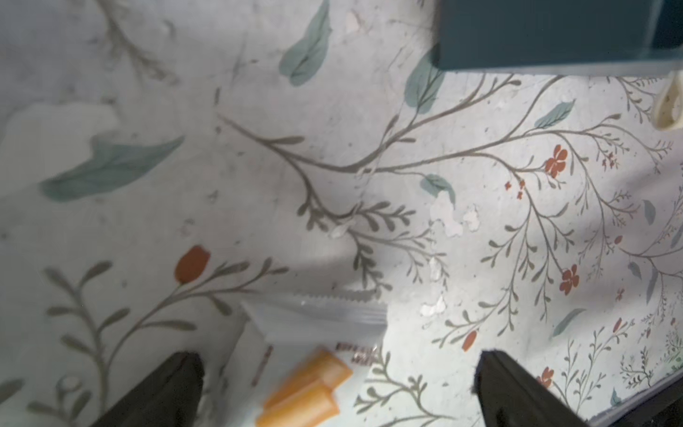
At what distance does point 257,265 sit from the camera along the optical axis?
99 mm

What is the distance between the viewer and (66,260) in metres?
0.08

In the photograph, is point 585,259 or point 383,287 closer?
point 383,287

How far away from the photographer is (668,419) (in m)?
0.30

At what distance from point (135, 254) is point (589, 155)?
195 millimetres

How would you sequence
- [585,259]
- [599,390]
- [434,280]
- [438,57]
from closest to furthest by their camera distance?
[438,57], [434,280], [585,259], [599,390]

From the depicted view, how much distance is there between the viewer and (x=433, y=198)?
12.1 cm

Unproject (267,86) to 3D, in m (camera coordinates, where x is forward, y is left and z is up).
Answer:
(0.087, 0.021, 0.033)

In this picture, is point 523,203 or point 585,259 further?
point 585,259

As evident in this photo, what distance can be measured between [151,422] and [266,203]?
5.6 centimetres

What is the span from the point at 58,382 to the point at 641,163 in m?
0.27

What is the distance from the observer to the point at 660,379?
0.28 meters

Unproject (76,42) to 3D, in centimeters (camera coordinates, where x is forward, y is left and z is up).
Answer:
(6.9, 5.9, 3.6)

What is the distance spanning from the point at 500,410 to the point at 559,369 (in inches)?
5.68

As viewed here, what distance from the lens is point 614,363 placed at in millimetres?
233

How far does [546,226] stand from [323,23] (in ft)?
0.45

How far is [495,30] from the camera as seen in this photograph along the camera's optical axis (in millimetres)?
81

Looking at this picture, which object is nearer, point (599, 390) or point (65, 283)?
point (65, 283)

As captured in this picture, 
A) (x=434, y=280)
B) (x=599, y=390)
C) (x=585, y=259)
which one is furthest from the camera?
(x=599, y=390)

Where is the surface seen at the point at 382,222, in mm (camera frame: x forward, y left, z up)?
(115, -15, -3)

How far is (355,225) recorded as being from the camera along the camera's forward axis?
11.0cm

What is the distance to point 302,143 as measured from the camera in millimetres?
95

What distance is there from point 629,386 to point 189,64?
1.167ft
